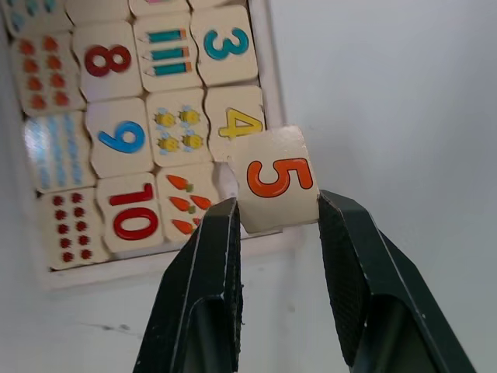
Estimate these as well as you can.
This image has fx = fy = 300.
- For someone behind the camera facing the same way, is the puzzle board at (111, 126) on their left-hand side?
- Yes
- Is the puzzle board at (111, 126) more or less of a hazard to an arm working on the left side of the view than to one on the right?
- More
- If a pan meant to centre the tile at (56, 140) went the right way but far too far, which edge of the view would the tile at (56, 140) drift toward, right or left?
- Right
